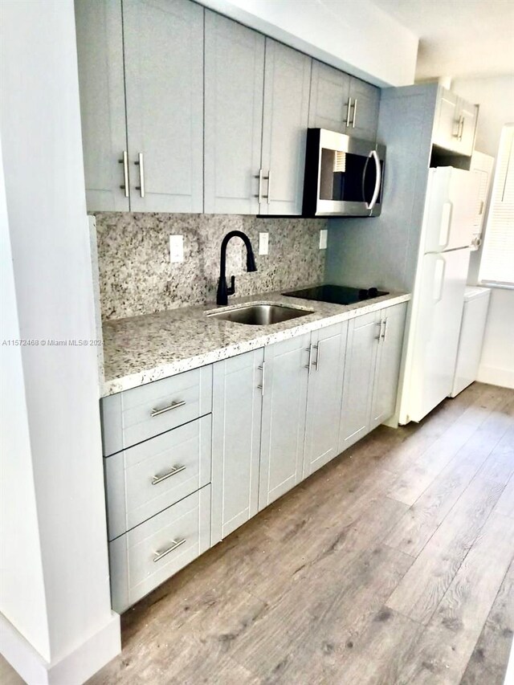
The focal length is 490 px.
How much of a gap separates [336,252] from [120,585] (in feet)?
8.11

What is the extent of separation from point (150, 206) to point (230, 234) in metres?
0.66

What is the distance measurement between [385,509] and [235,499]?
32.8 inches

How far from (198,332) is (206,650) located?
111 cm

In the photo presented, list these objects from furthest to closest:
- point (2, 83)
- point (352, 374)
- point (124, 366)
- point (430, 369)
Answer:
1. point (430, 369)
2. point (352, 374)
3. point (124, 366)
4. point (2, 83)

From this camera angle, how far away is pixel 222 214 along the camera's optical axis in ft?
7.33

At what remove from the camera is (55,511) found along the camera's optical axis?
1.30 meters

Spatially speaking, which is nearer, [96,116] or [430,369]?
[96,116]

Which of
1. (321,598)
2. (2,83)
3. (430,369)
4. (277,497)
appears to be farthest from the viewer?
(430,369)

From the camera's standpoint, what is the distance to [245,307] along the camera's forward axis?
2549 millimetres

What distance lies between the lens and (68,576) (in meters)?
1.37

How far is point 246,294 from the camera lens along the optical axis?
2773 millimetres

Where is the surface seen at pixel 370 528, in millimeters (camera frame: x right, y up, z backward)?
(521, -850, -2244)

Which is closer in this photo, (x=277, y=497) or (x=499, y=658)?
(x=499, y=658)

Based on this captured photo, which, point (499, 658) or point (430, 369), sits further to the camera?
point (430, 369)

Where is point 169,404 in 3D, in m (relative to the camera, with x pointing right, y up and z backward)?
(-0.29, -0.20, -1.60)

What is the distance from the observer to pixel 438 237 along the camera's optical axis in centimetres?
302

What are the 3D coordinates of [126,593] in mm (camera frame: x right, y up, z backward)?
(-431, -830, -1616)

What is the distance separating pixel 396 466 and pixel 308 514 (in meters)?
0.74

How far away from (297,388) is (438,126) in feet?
6.07

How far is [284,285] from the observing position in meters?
3.07

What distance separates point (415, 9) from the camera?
102 inches

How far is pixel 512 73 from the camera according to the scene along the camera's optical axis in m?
3.65
